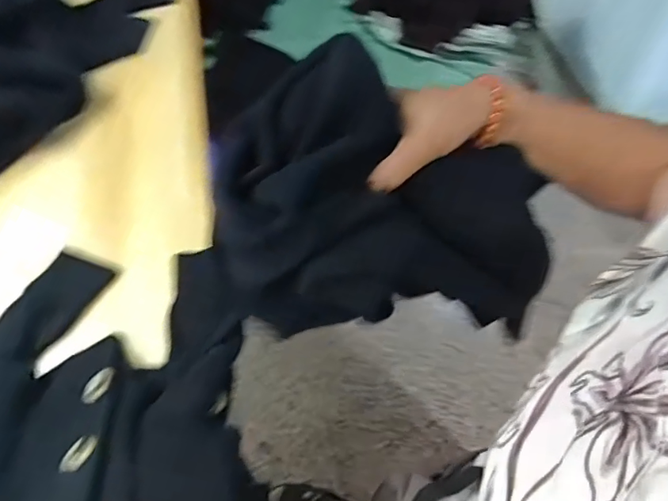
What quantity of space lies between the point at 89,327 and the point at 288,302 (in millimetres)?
293

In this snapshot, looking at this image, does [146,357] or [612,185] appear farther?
[146,357]

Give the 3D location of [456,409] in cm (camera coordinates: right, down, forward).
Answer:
(29.2, 37.7, 122.3)

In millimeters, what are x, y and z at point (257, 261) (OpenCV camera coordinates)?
(-56, 8, 378)

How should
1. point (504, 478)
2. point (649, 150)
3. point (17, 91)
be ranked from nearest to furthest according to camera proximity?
point (504, 478)
point (649, 150)
point (17, 91)

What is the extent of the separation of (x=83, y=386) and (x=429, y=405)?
89.7 cm

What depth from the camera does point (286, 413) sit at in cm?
122.0

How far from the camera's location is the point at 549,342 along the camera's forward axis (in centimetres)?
128.6

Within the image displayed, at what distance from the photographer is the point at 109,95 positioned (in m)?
0.790

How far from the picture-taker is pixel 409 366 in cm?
127.5

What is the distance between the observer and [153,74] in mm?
830

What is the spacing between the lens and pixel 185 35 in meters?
0.955

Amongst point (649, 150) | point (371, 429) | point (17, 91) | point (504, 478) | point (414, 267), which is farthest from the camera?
point (371, 429)

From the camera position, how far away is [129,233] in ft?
2.069

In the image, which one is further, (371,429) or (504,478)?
(371,429)

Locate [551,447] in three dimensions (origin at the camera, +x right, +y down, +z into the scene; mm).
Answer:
(126, 114, 298)

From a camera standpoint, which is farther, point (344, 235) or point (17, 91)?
point (17, 91)

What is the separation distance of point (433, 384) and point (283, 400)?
0.365 metres

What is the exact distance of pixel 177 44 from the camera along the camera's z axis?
0.908m

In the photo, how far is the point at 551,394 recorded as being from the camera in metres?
0.315

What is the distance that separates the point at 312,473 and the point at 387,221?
94.3 cm

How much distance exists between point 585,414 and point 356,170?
0.211 m

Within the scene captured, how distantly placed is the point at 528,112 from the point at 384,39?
1.951 metres
